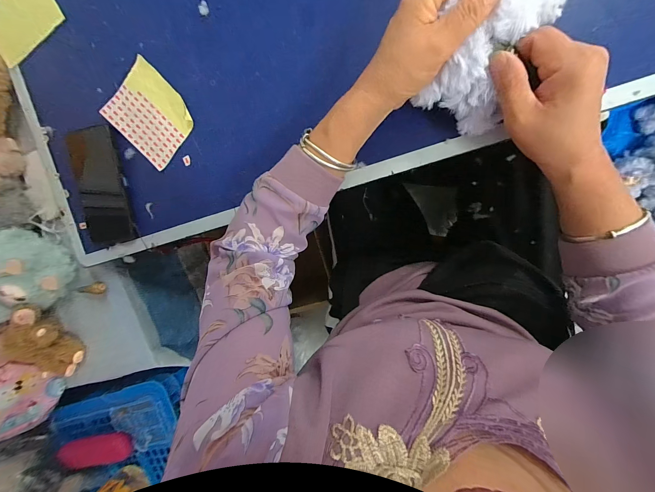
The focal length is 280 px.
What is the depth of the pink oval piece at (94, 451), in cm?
50.5
